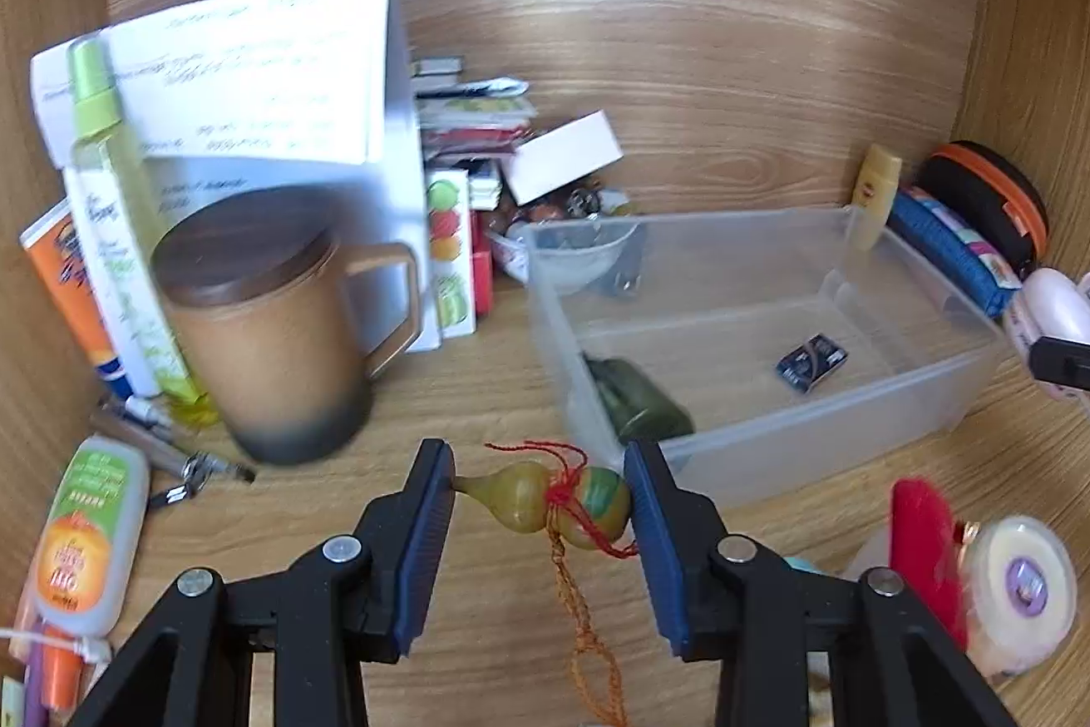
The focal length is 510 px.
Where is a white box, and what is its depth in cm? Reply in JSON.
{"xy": [564, 156], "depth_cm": 30.6}
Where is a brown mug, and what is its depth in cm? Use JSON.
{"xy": [277, 327], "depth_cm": 18.6}
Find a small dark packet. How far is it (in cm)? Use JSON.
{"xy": [813, 362], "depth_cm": 29.2}
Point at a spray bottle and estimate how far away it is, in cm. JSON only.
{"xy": [119, 227], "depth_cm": 17.2}
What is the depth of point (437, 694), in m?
0.156
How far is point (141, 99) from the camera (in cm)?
15.9
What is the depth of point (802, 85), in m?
0.372
